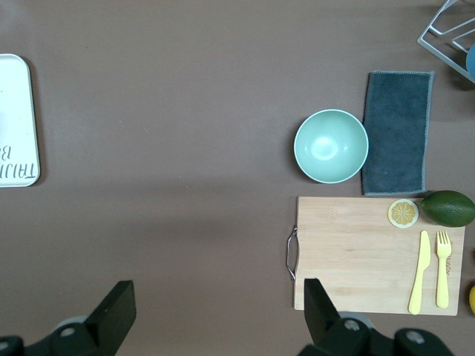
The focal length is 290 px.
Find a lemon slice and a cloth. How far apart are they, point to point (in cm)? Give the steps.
Lemon slice: at (404, 214), depth ≈ 56.0 cm
Cloth: at (398, 133), depth ≈ 55.5 cm
Difference in the image plane ≈ 15.9 cm
Depth difference = 56.0 − 55.5 = 0.5 cm
Total distance = √(difference in the image plane² + depth difference²) = √(15.9² + 0.5²) = 15.9 cm
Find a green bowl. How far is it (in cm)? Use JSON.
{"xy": [332, 145], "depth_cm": 55.5}
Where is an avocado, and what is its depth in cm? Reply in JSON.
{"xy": [448, 208], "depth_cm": 50.1}
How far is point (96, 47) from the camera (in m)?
0.566
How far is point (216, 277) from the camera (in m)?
0.601
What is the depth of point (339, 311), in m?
0.584
